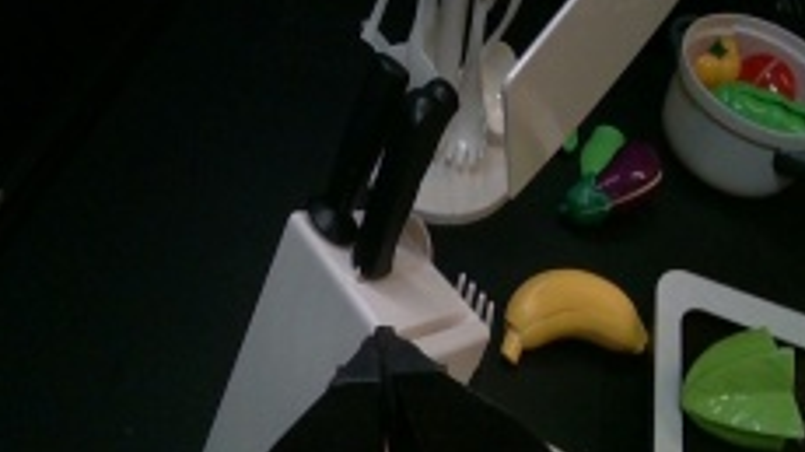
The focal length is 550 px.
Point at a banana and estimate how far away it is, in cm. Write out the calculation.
Location: (551, 306)
Edges: (506, 319), (631, 308)
Size in pixels = √((631 - 506)² + (319 - 308)²) = 125 px
Real size ≈ 7.6 cm
Distance from the camera = focal length × real size / size in pixels = 550 × 7.6 / 125 = 33.4 cm
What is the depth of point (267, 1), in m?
0.510
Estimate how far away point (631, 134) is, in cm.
45.3
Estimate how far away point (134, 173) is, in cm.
39.9
